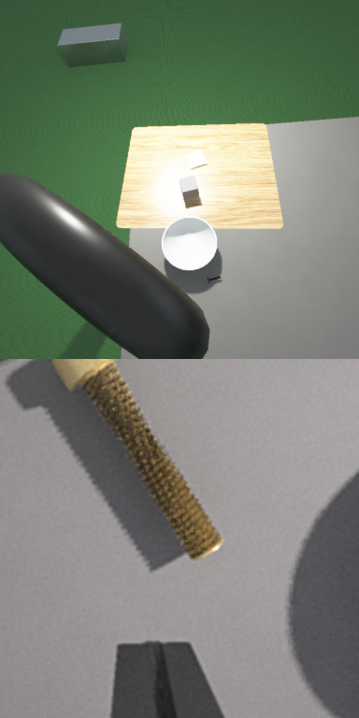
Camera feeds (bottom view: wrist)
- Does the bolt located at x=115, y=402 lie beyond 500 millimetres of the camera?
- nope
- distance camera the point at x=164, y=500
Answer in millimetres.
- It's 195 millimetres away.
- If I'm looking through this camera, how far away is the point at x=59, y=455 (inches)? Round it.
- Depth: 8 inches.
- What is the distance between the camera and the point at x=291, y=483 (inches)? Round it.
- 9 inches, roughly.
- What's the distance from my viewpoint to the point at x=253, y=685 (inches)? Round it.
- The camera is 9 inches from the point at x=253, y=685.
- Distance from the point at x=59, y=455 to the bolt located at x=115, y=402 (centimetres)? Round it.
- Estimated: 3 centimetres.
